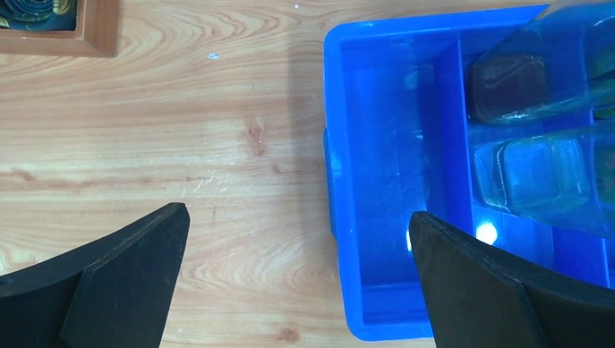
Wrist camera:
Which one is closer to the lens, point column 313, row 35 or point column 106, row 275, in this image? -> point column 106, row 275
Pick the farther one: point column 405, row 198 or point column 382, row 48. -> point column 405, row 198
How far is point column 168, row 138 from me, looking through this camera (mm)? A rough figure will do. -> approx. 332 mm
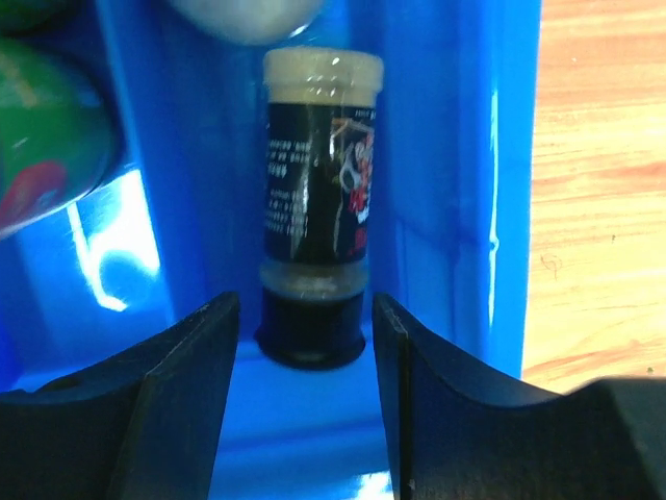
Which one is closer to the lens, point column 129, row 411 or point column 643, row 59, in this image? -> point column 129, row 411
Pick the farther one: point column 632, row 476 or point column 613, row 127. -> point column 613, row 127
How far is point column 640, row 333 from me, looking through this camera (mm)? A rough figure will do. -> approx. 227 mm
